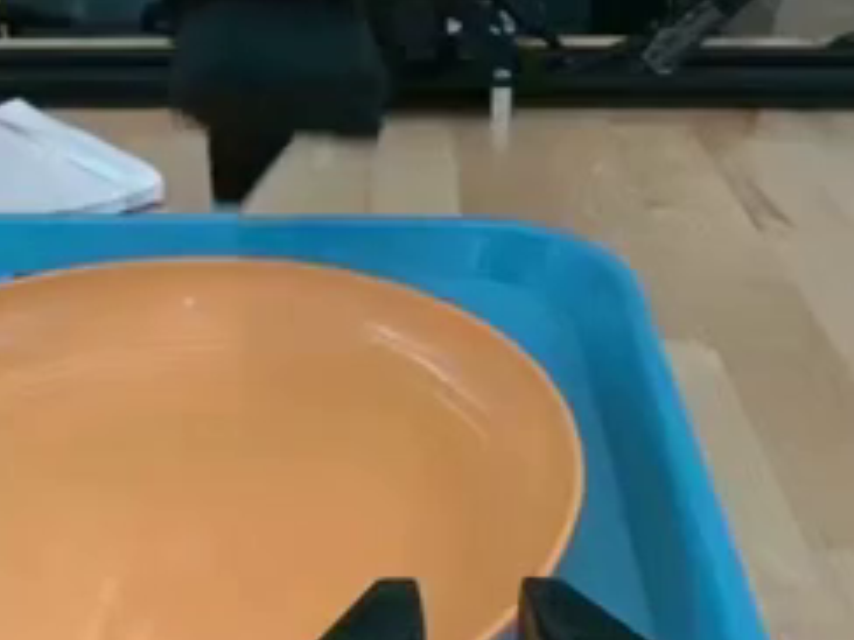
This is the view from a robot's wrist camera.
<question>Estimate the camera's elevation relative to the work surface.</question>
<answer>Approximately 21.3 cm.</answer>
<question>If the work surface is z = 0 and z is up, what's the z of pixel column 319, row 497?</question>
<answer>Approximately 0.0 cm.</answer>
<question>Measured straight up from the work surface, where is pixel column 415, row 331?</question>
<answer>Approximately 3.0 cm.</answer>
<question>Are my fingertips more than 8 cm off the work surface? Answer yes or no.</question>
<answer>Yes.</answer>
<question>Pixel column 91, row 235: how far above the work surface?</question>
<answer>Approximately 1.8 cm.</answer>
